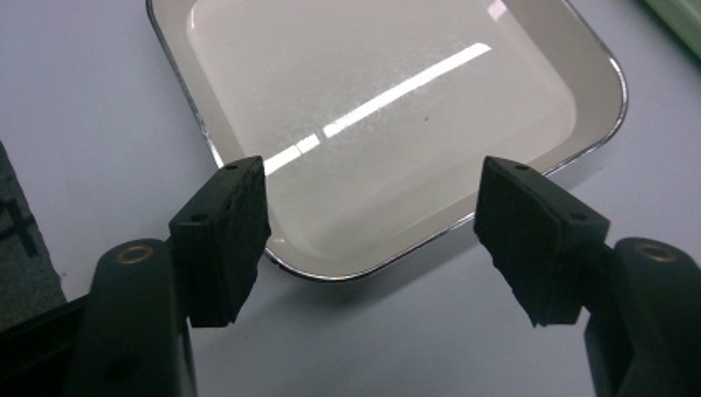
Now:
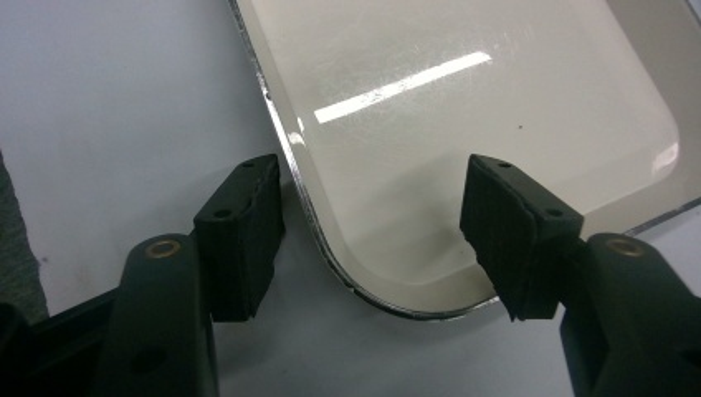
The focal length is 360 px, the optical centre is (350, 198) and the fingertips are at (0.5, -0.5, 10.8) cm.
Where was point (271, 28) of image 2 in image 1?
[213, 75]
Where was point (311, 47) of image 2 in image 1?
[246, 86]
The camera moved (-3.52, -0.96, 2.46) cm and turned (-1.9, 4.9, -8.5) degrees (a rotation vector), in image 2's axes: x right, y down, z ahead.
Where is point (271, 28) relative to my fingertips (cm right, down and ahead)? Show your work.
In image 1: (213, 75)
Lens distortion: small
With the camera's turn undone = (213, 75) rotated by (1.9, -4.9, 8.5) degrees = (196, 35)
Disparity in x = 196 − 271 = -75 px
Pixels from centre = 196 − 350 = -154 px
Depth = (focal length × move right − pixels from centre × move ahead) / disparity = (360 × (-3.52) − (-154) × 2.46) / (-75) = (-1267.2 − (-378.84)) / (-75) = -888.36 / (-75) = 11.8 cm
Right of the camera = (x − centre x) × depth / focal length = (271 − 350) × 11.8 / 360 = -2.6 cm
Down from the camera = (y − centre y) × depth / focal length = (28 − 198) × 11.8 / 360 = -5.6 cm
From the fingertips = (right, down, depth) − fingertips = (-2.6, -5.6, 11.8) − (0.5, -0.5, 10.8) = (-3.1, -5.1, 1.0) cm
Between the fingers? no
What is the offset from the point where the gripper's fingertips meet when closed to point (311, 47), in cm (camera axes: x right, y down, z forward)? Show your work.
In image 1: (246, 86)
Lens distortion: small
With the camera's turn undone = (246, 86) rotated by (1.9, -4.9, 8.5) degrees = (230, 52)
Disparity in x = 230 − 311 = -81 px
Pixels from centre = 230 − 350 = -120 px
Depth = (focal length × move right − pixels from centre × move ahead) / disparity = (360 × (-3.52) − (-120) × 2.46) / (-81) = (-1267.2 − (-295.2)) / (-81) = -972 / (-81) = 12.0 cm
Right of the camera = (x − centre x) × depth / focal length = (311 − 350) × 12.0 / 360 = -1.3 cm
Down from the camera = (y − centre y) × depth / focal length = (47 − 198) × 12.0 / 360 = -5.0 cm
From the fingertips = (right, down, depth) − fingertips = (-1.3, -5.0, 12.0) − (0.5, -0.5, 10.8) = (-1.8, -4.5, 1.2) cm
Between the fingers? no
